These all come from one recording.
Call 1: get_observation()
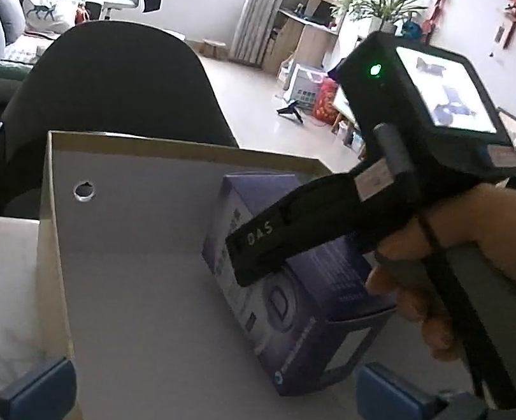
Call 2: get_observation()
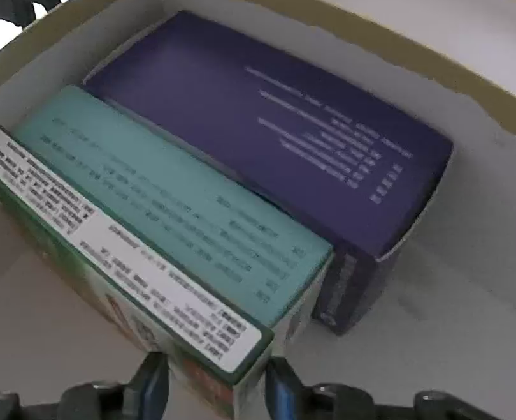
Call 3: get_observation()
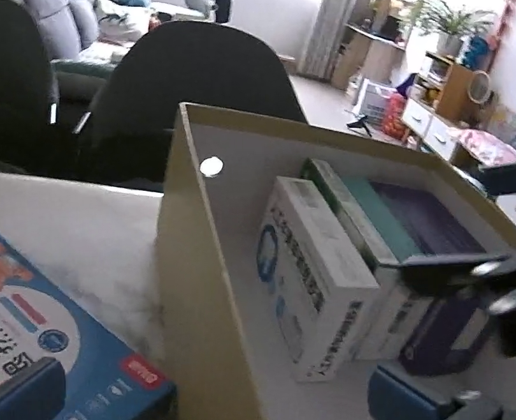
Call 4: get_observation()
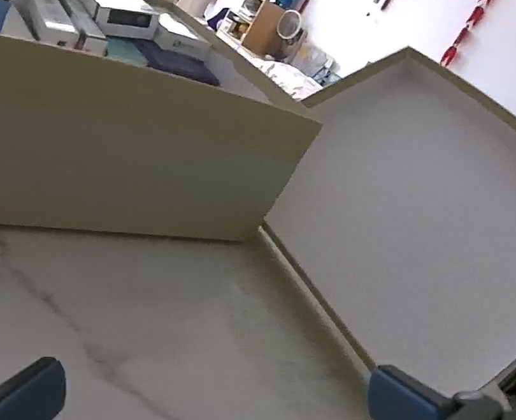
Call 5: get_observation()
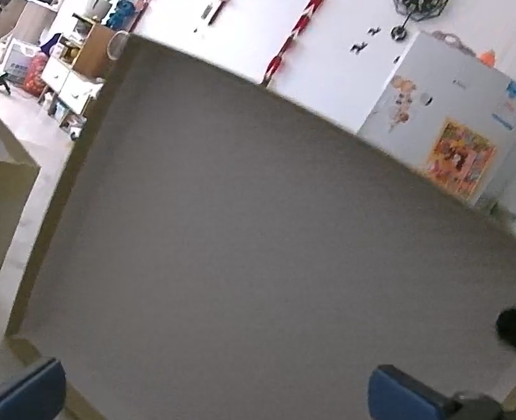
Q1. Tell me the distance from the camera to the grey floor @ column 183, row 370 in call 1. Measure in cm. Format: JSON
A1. {"value_cm": 32.1}

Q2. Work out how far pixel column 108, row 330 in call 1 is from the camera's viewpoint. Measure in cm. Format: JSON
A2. {"value_cm": 32.8}

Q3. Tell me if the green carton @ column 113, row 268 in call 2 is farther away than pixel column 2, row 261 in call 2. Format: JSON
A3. {"value": false}

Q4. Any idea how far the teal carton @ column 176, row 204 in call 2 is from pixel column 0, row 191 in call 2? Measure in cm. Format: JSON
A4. {"value_cm": 7.4}

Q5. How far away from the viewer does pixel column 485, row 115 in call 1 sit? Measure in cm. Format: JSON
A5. {"value_cm": 22.4}

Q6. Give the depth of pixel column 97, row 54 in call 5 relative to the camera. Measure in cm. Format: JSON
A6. {"value_cm": 317.6}

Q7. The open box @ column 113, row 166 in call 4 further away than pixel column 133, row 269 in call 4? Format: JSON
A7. {"value": false}

